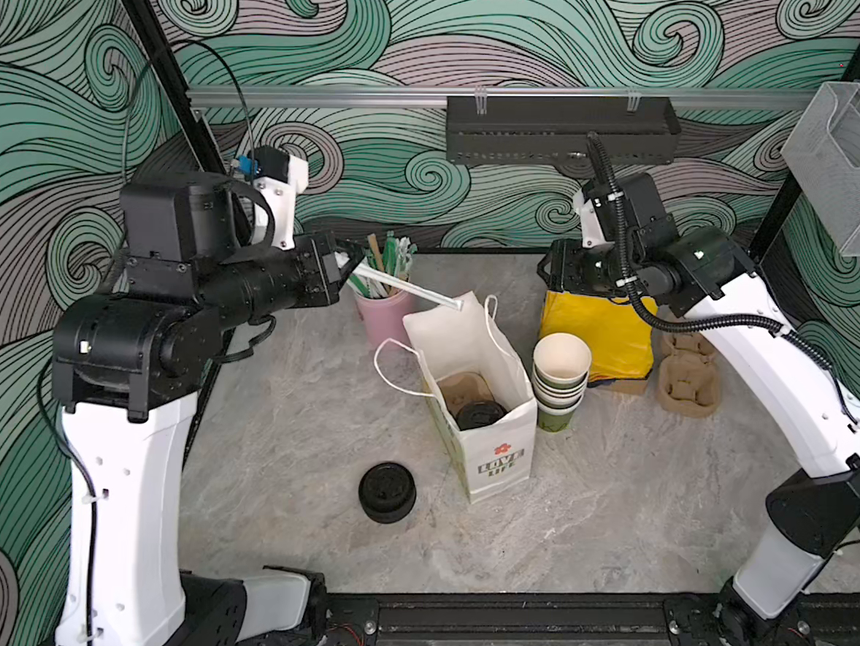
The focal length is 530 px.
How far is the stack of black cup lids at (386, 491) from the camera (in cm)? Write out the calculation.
Actual span ≈ 9.2 cm
Edges: (360, 480), (413, 502)
Span in the image = √((413 - 360)² + (502 - 480)²) = 57 px
Depth = focal length · actual span / span in the image = 530 · 9.2 / 57 = 85.5 cm
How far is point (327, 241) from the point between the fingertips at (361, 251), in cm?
9.8
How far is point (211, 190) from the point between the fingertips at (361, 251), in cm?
20.1
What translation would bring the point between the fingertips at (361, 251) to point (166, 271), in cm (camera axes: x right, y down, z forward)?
-9.1, 3.0, -19.9
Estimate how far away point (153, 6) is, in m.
0.859
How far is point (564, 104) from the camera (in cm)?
95.9
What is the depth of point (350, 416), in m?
0.968
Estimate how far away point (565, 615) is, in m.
0.775
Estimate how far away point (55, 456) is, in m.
0.705
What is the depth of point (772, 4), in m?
0.863
